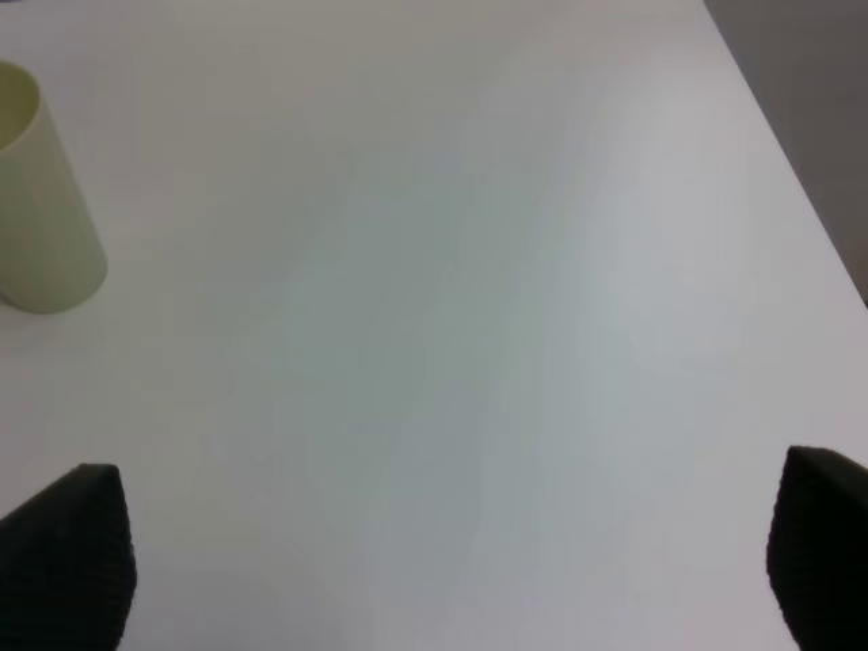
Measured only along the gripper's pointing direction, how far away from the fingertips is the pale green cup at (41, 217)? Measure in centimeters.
28.1 cm
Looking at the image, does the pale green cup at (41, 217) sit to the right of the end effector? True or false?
false
